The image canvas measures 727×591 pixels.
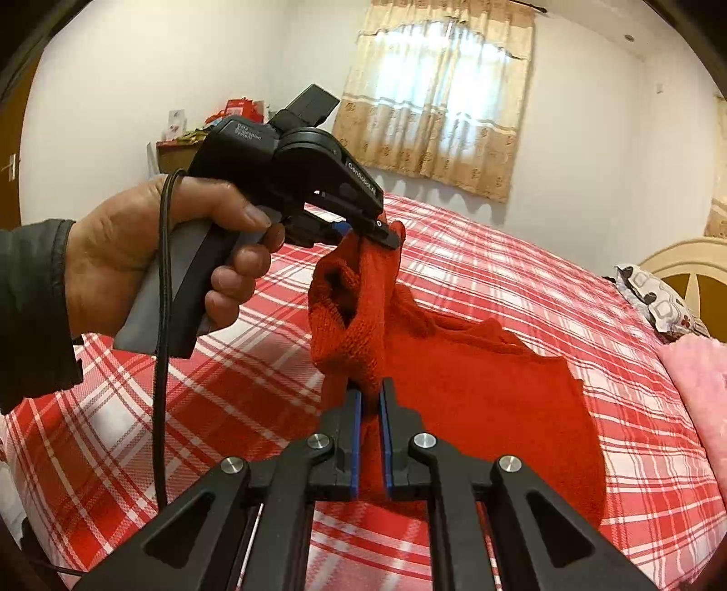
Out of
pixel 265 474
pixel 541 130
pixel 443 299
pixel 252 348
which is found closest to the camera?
pixel 265 474

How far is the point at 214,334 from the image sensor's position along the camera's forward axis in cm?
25.9

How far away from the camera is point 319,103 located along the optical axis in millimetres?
158

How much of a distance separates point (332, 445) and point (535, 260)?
1.023m

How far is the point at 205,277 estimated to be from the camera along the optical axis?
0.123 m

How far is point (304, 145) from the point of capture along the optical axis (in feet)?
0.387

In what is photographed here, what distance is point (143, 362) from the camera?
200 mm

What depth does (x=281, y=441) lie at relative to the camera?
0.174m

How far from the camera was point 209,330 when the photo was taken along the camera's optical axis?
13.5 cm

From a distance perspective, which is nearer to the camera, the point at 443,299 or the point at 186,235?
the point at 186,235

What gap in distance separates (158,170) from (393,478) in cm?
238.2

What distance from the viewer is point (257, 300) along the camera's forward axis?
12.86 inches

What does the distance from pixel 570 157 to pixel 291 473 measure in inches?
92.36

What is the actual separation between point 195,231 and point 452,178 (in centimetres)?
209.2

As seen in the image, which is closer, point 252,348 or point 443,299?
point 252,348

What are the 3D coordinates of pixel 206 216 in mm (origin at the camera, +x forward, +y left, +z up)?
(120, 82, 49)

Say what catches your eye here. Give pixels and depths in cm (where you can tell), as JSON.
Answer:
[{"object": "red knitted garment", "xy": [491, 391], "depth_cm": 25.5}, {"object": "black cable", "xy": [158, 364]}]

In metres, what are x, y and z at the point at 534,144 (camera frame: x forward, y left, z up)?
(1.488, -1.233, 1.234)
